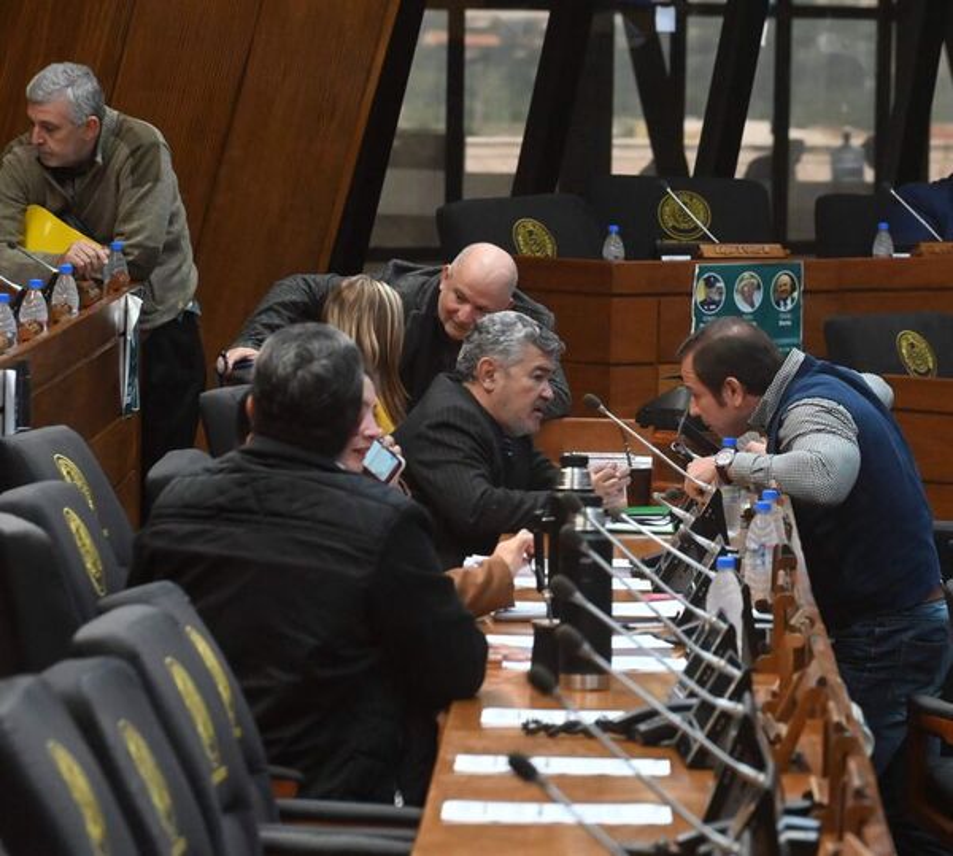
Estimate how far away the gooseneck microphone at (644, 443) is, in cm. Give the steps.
Edges: (587, 393), (684, 480)
Real size parallel to the image plane ≈ 28.9 cm
Size in the image = √((684 − 587)² + (480 − 393)²) = 130 px
Focal length ≈ 4340 px
Depth = focal length × real size / size in the image = 4340 × 28.9 / 130 = 964.8 cm
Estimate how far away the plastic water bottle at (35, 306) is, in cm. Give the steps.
Edges: (31, 280), (34, 338)
Real size parallel to the image plane ≈ 14.5 cm
Size in the image = √((34 − 31)² + (338 − 280)²) = 58 px
Depth = focal length × real size / size in the image = 4340 × 14.5 / 58 = 1085.0 cm
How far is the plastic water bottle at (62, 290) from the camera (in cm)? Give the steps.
Edges: (64, 263), (64, 322)
Real size parallel to the image plane ≈ 15.5 cm
Size in the image = 322 − 263 = 59 px
Depth = focal length × real size / size in the image = 4340 × 15.5 / 59 = 1140.2 cm
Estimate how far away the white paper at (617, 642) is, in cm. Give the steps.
Edges: (489, 642), (666, 642)
Real size parallel to the image plane ≈ 31.9 cm
Size in the image = 666 − 489 = 177 px
Depth = focal length × real size / size in the image = 4340 × 31.9 / 177 = 782.2 cm
